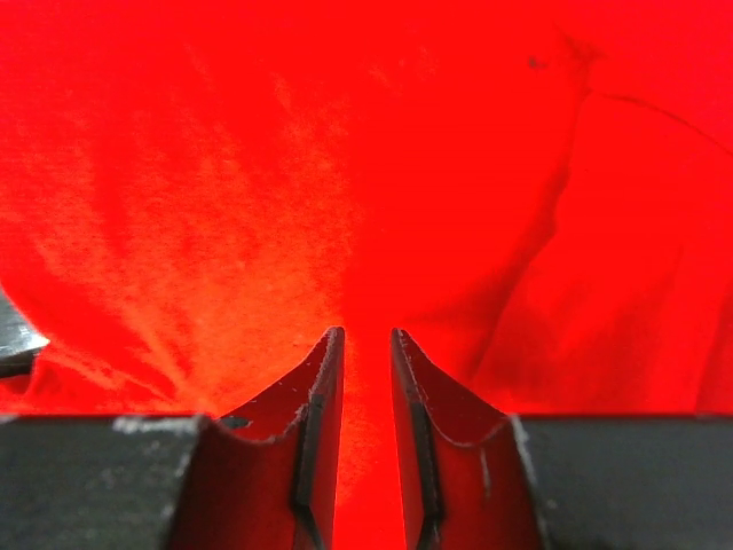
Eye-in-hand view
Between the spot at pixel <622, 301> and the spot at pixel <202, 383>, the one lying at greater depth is the spot at pixel <202, 383>.
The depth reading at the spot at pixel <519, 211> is 5.5 in.
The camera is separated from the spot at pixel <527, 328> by 6.0 in.
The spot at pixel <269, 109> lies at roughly 5.5 in from the camera.
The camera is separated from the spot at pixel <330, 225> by 6.0 in.
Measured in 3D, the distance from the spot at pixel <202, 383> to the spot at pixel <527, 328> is 5.1 in.
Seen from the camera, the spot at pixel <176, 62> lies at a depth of 5.5 in.
